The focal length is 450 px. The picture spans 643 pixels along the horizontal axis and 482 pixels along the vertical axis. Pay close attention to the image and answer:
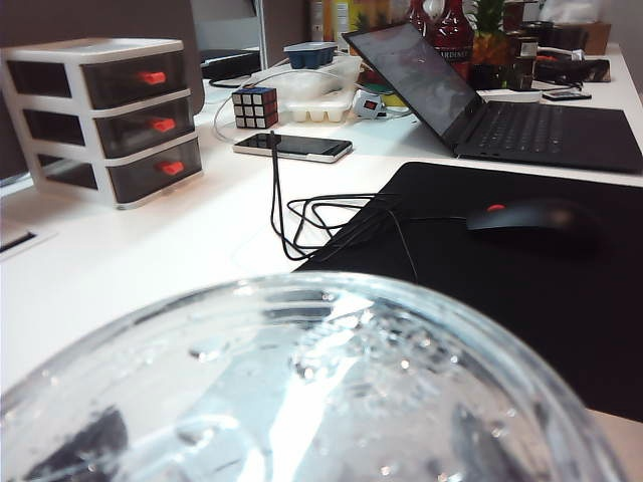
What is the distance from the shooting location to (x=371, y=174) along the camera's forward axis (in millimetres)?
572

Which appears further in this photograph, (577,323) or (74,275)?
(74,275)

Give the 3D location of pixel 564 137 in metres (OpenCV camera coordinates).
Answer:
(0.326, -0.147, 0.639)

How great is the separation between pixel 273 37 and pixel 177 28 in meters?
0.28

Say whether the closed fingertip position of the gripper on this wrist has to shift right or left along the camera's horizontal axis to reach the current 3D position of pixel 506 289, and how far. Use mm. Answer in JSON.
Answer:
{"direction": "right", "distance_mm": 137}

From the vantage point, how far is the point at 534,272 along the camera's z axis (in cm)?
35.1

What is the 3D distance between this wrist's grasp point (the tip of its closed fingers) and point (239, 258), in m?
0.31

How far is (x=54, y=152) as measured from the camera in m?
0.51

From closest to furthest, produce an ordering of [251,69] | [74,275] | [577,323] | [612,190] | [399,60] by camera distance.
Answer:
1. [577,323]
2. [74,275]
3. [612,190]
4. [399,60]
5. [251,69]

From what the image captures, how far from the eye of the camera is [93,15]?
0.58m

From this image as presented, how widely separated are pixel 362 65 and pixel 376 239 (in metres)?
0.65

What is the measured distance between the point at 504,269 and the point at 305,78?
1.865 ft

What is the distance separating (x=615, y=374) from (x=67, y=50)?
1.735 ft

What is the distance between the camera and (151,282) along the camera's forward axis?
1.207ft

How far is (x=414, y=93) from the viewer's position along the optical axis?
641mm

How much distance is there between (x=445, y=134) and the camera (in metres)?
0.63

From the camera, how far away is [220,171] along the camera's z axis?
1.968ft

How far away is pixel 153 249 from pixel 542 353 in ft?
1.07

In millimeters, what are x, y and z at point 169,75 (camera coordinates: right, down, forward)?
(-177, -183, 504)

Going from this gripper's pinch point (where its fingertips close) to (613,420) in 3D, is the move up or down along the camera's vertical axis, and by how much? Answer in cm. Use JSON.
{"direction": "down", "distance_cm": 5.0}

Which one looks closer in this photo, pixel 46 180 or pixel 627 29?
pixel 46 180

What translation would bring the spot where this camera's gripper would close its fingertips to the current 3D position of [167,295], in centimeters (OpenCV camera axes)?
(-11.5, 0.3, 25.5)

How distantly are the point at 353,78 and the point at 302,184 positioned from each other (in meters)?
0.47

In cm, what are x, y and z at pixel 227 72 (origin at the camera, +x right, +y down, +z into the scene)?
(-29.0, -47.9, 129.3)

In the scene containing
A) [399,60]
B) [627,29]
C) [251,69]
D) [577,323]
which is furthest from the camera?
[627,29]

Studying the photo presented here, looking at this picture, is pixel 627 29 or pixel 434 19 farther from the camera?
pixel 627 29

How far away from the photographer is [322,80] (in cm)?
82.0
